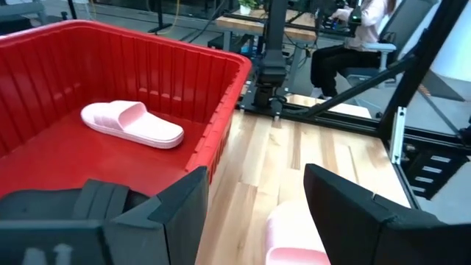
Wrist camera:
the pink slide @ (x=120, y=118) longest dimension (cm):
24.7
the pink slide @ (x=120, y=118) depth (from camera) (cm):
53.4
